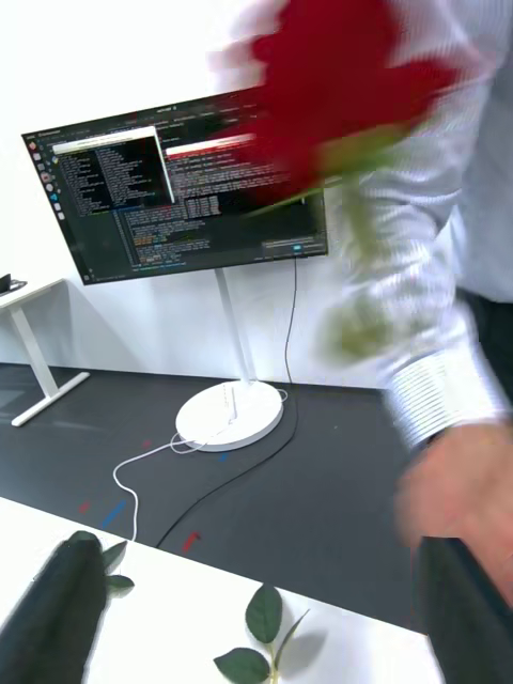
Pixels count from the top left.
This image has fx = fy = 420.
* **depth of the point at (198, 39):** 155.0cm
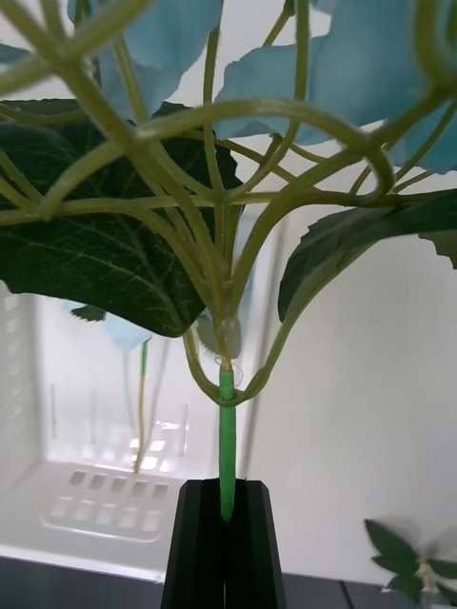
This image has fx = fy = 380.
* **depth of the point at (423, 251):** 36.4cm
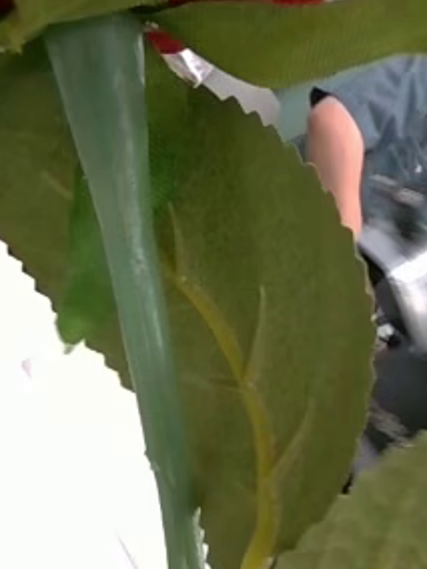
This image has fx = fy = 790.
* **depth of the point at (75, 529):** 75.8cm
